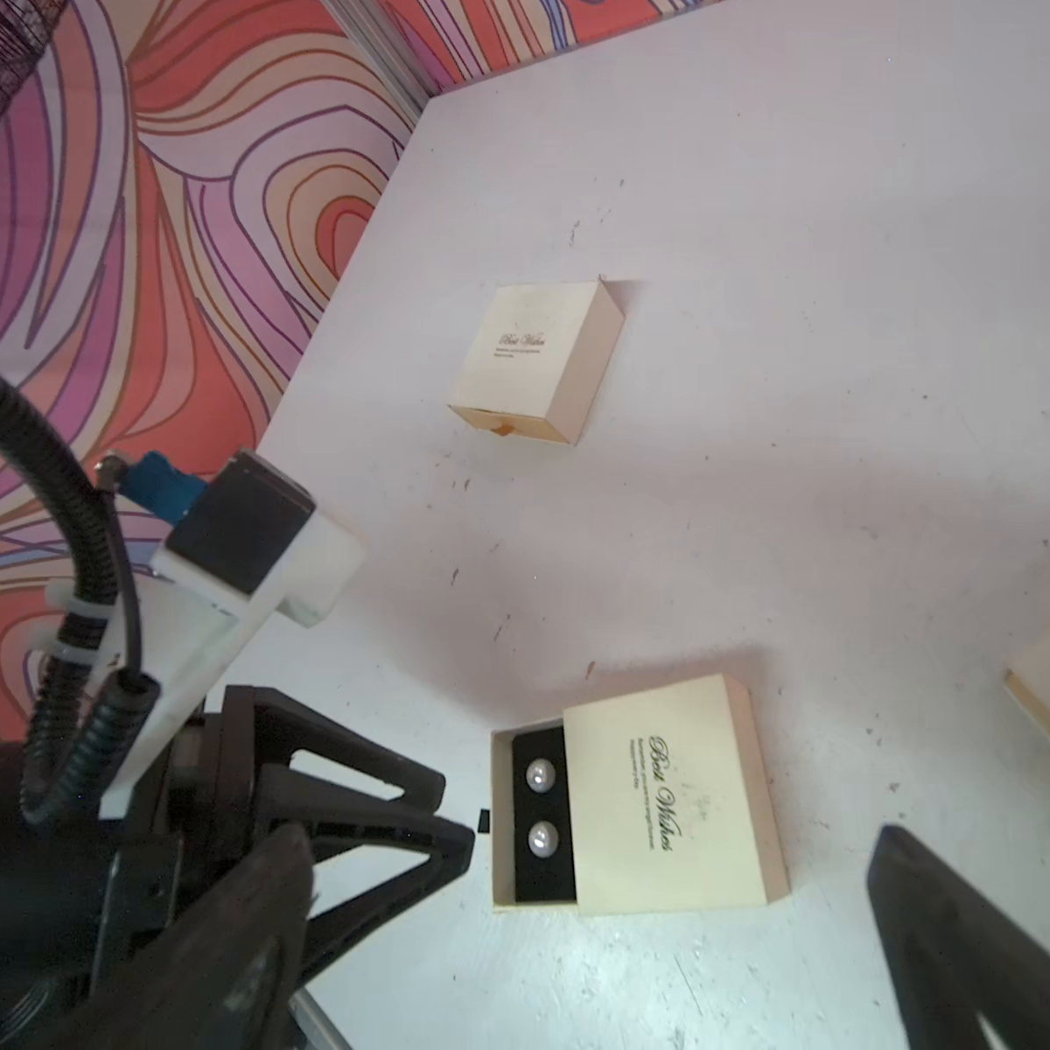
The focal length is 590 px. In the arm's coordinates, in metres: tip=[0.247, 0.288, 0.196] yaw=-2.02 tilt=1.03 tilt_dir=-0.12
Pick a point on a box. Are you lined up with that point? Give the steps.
Box: at (532, 374)
Where the gripper would land if lowered straight down: (807, 859)
Error right in the picture ≈ -0.121 m
Error up in the picture ≈ 0.253 m
Picture right, in the arm's axes = (cos(yaw), sin(yaw)) = (cos(-2.02), sin(-2.02)) = (-0.434, -0.901)
Picture up, in the arm's axes = (-sin(yaw), cos(yaw)) = (0.901, -0.434)
Move = error right · picture right + error up · picture up = -0.121 · (-0.434, -0.901) + 0.253 · (0.901, -0.434) = (0.280, -0.001) m
Target = tip + move = (0.247, 0.288) + (0.280, -0.001) = (0.527, 0.287) m
Length of the move = √(0.280² + (-0.001)²) = 0.280 m
Lined up (within 0.02 m)? 0.280 ≥ 0.02, so no
